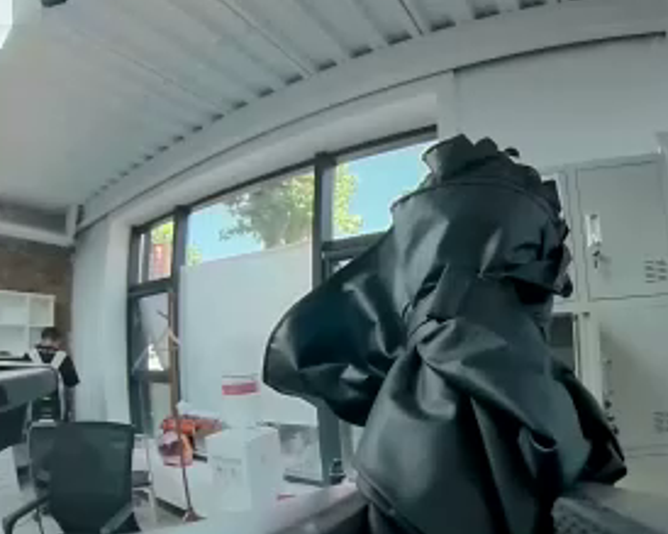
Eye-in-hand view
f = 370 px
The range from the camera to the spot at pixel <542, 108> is 187 cm.
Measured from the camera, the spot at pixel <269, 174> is 365 cm away.
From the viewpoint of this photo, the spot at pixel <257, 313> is 347 cm away.
